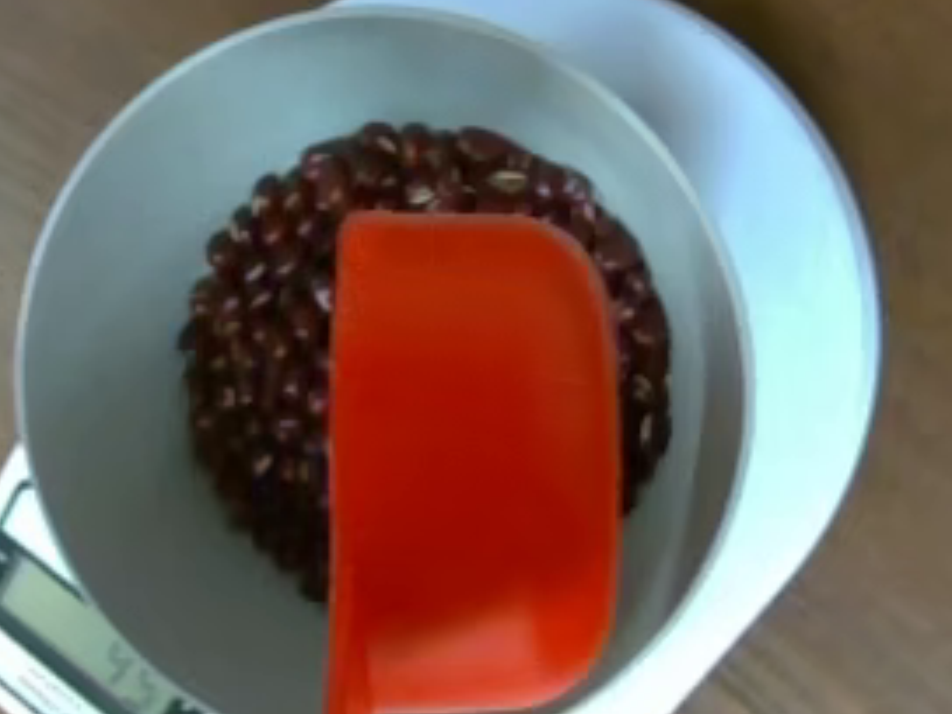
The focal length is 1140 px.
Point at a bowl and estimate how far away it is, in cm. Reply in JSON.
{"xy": [330, 68], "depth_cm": 18.8}
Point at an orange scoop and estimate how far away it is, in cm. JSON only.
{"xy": [477, 414], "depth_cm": 10.9}
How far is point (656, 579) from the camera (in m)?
0.181
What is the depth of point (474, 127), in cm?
20.7
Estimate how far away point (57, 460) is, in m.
0.201
